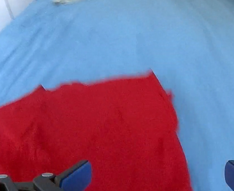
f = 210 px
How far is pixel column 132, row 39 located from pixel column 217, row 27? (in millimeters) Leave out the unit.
233
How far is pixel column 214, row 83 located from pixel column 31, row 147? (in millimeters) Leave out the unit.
333
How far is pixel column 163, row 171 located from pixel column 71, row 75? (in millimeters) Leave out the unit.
310
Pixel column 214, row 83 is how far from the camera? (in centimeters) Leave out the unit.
34.2
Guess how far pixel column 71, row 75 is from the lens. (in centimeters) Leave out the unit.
46.5
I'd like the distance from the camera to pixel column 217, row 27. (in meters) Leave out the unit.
0.504
